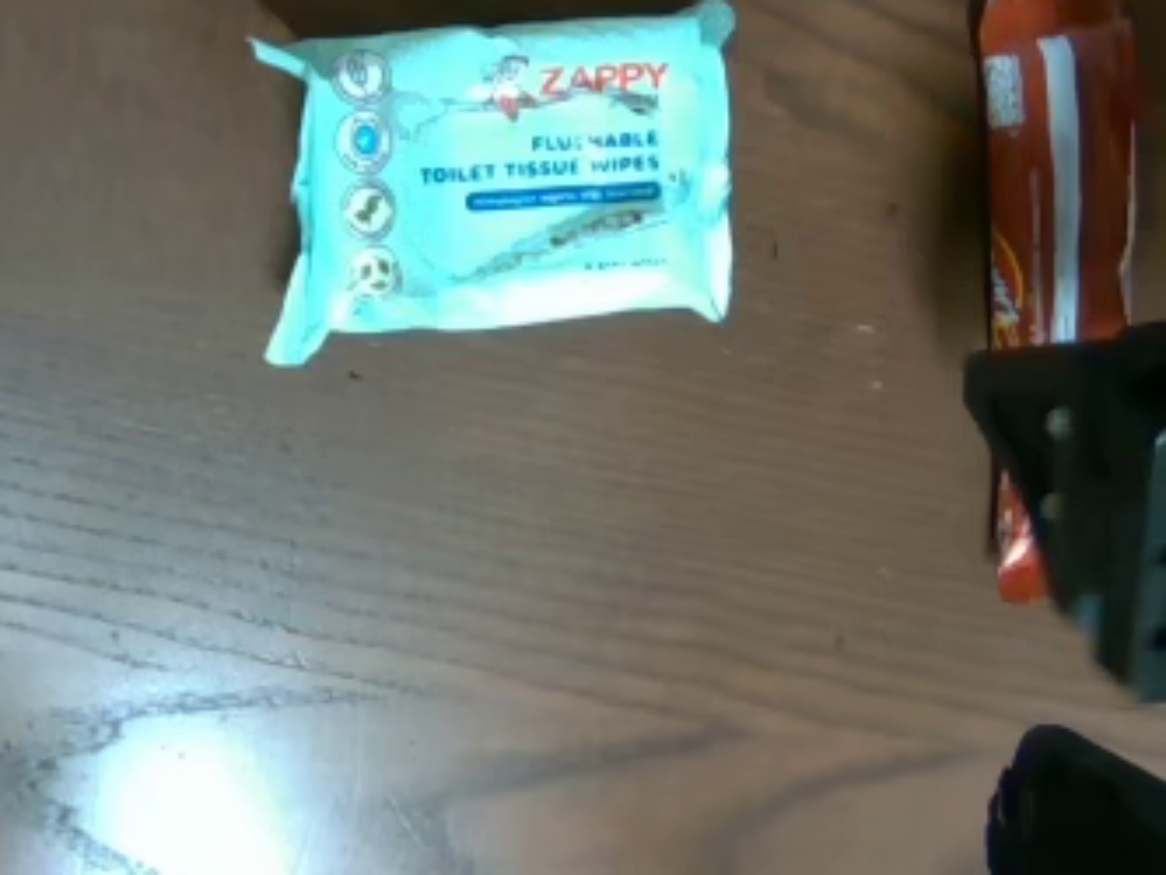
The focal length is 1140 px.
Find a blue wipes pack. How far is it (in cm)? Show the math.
Location: (512, 190)
Edge pixels: (296, 201), (725, 164)
Apparent span = sqrt((725 - 296)^2 + (201 - 164)^2) = 431 px
Real span ≈ 10.8 cm
Depth = focal length * real span / apparent span = 1140 * 10.8 / 431 = 28.6 cm
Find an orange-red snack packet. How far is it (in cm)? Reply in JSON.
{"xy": [1055, 47], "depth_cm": 33.0}
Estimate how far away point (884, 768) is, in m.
0.366
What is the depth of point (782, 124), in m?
0.320
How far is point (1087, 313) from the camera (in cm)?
34.0
